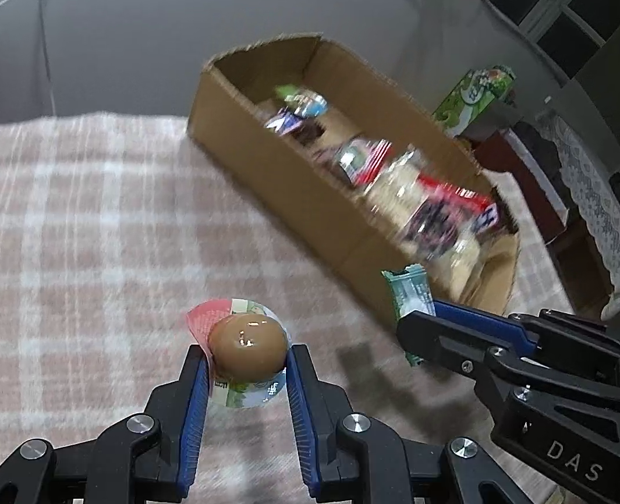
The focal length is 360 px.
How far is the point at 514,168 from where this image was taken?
2.562 feet

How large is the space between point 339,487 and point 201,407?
0.049m

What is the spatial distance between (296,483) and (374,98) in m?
0.319

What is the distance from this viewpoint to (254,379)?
0.117 meters

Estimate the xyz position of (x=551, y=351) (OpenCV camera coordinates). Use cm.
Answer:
(12.0, 4.6, 14.1)

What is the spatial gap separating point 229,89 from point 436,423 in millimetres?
261

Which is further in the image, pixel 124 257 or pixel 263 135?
pixel 263 135

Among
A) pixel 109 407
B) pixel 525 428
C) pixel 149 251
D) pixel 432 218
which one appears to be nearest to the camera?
pixel 525 428

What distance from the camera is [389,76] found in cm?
78.0

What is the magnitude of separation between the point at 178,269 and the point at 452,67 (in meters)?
0.902

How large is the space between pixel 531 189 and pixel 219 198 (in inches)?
32.92

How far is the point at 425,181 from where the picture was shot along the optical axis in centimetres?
23.8

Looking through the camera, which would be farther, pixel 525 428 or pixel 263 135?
pixel 263 135

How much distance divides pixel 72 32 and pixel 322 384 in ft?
2.179

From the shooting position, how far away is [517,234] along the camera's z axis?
0.282 metres

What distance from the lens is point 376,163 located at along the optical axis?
0.723 ft

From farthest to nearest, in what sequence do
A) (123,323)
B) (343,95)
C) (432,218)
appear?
(343,95), (432,218), (123,323)

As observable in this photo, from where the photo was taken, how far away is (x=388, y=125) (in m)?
0.326

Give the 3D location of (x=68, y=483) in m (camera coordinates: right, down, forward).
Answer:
(-0.051, 0.052, 0.053)

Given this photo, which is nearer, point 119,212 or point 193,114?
point 119,212

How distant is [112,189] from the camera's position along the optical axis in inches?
7.69

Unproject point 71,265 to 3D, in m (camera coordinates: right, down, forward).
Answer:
(-0.128, 0.006, 0.163)

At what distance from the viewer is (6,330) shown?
12.9 cm
